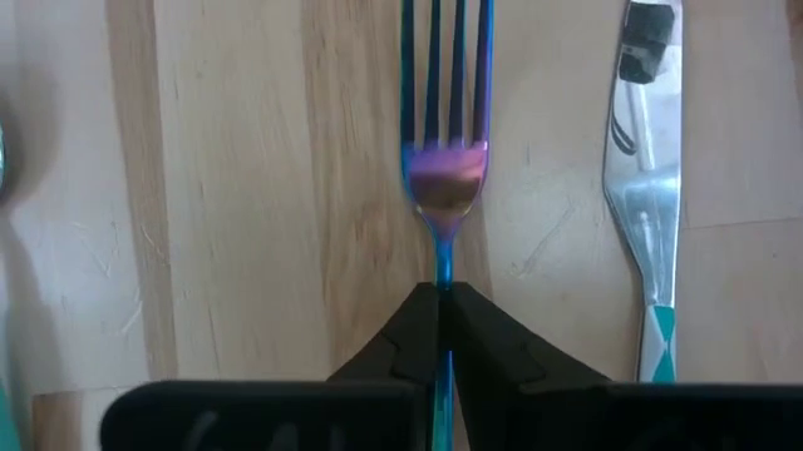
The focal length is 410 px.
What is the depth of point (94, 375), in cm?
11.6
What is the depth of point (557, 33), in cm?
11.2
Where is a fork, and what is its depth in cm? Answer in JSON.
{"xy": [444, 167], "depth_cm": 10.9}
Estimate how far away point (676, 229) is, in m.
0.107
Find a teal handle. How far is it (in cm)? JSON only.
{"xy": [656, 358], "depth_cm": 10.3}
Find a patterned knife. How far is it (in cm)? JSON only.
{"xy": [643, 144], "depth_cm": 10.9}
